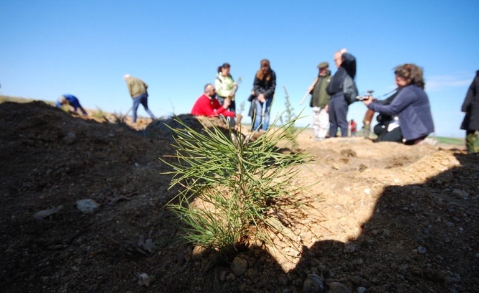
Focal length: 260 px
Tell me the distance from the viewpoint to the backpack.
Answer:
4.83 meters.
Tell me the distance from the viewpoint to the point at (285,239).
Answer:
1.96 meters.
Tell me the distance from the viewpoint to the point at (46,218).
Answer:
2.29 meters.
